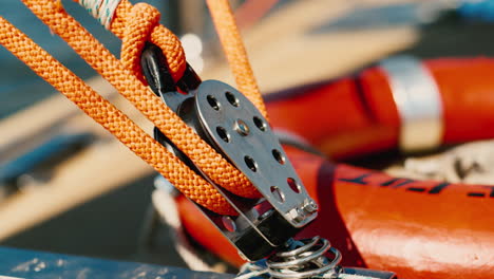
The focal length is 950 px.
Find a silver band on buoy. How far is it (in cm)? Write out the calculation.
Pixel: (415, 103)
Edges: (402, 56), (428, 149)
Size in the image = sqrt((428 - 402)**2 + (149 - 56)**2) = 97 px
Physical size ~ 10.5 cm
Depth = focal length * physical size / size in the image = 950 * 10.5 / 97 = 102.8 cm
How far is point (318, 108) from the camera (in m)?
1.02
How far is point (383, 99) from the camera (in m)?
1.04
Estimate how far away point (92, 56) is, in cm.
63.5
